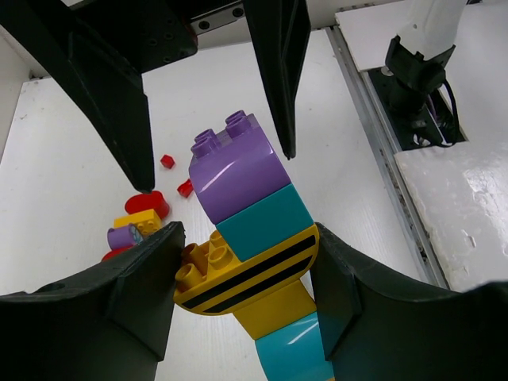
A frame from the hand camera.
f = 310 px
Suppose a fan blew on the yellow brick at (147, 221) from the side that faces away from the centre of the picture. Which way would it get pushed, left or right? right
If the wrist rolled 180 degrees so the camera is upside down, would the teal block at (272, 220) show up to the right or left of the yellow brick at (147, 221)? left
